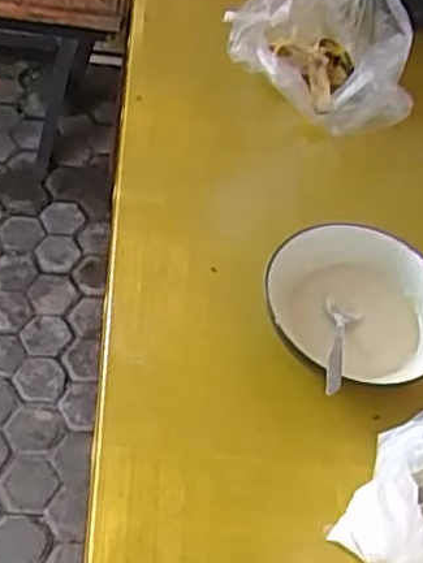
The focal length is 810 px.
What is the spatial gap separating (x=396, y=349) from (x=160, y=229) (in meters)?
0.260

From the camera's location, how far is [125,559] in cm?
60.7

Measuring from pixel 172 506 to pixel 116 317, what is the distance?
187 mm

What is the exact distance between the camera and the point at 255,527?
63.9 centimetres

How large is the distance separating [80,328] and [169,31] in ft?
2.714

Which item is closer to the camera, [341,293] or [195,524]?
[195,524]

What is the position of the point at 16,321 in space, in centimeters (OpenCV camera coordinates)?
(-39.7, 8.1, 164.9)

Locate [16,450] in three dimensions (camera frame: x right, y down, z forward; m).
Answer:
(-0.356, 0.308, 1.488)

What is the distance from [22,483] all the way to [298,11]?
94.9 cm

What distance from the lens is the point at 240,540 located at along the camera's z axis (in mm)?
629

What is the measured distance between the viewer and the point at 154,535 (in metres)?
0.622

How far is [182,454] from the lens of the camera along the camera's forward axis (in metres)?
0.666

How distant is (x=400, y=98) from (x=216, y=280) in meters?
0.336

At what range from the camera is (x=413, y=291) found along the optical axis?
0.774m

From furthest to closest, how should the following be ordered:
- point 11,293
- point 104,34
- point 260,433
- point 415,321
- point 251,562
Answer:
point 11,293 > point 104,34 > point 415,321 > point 260,433 > point 251,562

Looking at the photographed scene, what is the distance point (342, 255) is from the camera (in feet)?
2.557

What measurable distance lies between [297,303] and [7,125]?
1.426m

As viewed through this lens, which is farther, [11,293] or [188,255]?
[11,293]

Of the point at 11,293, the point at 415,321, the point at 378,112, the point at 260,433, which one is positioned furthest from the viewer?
the point at 11,293

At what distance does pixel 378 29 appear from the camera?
963 mm

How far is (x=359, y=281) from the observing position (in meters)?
0.777

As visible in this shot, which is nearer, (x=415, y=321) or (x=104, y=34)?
(x=415, y=321)

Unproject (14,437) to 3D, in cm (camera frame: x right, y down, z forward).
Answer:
(-36.1, 28.6, 149.8)
